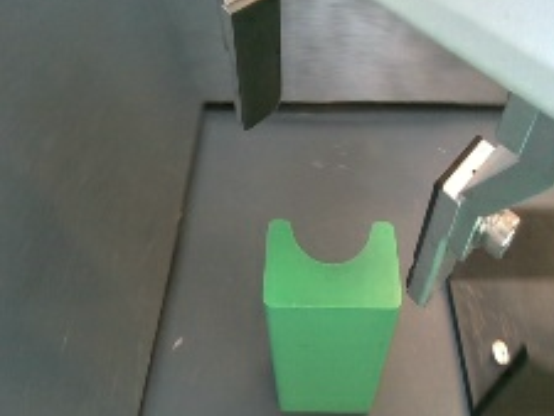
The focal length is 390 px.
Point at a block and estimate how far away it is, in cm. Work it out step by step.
Pixel: (331, 328)
Edges: (266, 315), (394, 318)
Span in the image = sqrt((394 - 266)^2 + (318 - 315)^2) = 128 px
Physical span ≈ 5.6 cm
Depth = focal length * physical span / span in the image = 390 * 5.6 / 128 = 17.1 cm
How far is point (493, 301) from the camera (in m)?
0.271
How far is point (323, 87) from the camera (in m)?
0.360
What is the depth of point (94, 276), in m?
0.237
